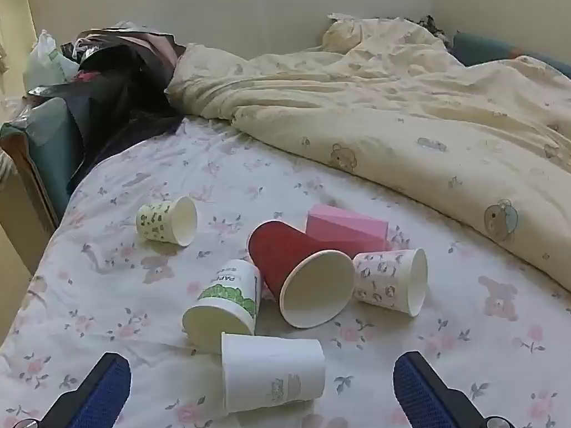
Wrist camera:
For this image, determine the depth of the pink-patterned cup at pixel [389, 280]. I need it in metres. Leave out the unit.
0.317
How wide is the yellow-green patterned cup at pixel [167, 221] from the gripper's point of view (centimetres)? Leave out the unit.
5.8
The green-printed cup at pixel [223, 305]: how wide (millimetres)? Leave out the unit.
62
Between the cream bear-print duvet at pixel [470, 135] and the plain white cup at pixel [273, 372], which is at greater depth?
cream bear-print duvet
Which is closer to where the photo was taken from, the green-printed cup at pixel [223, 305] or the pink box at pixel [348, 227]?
green-printed cup
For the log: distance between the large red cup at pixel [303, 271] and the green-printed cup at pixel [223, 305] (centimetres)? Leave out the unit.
7.9
